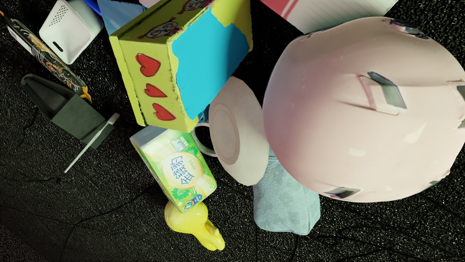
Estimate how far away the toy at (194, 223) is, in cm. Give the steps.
Opposite edges: (164, 209), (224, 242)
Actual size across the line of sight ≈ 18.1 cm
Apparent size = √((224 − 164)² + (242 − 209)²) = 68 px
Focal length ≈ 330 px
Distance = focal length × actual size ÷ apparent size = 330 × 18.1 ÷ 68 = 87.8 cm
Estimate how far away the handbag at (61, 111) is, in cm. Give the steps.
Opposite edges: (22, 77), (104, 138)
Actual size across the line of sight ≈ 23.3 cm
Apparent size = √((104 − 22)² + (138 − 77)²) = 102 px
Distance = focal length × actual size ÷ apparent size = 330 × 23.3 ÷ 102 = 75.4 cm
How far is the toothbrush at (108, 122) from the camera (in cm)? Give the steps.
Opposite edges: (118, 113), (65, 173)
Actual size across the line of sight ≈ 17.5 cm
Apparent size = √((118 − 65)² + (173 − 113)²) = 80 px
Distance = focal length × actual size ÷ apparent size = 330 × 17.5 ÷ 80 = 72.2 cm
